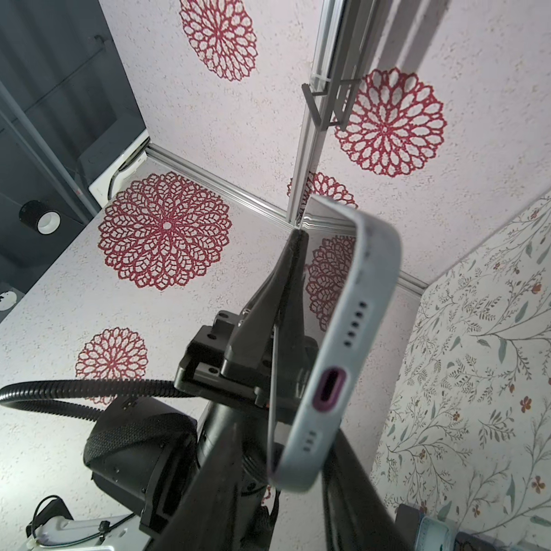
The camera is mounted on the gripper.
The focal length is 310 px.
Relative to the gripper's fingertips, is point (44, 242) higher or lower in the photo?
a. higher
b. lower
a.
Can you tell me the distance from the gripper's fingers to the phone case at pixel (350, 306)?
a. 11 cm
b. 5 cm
b.
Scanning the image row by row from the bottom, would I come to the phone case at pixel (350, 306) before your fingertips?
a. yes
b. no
b.
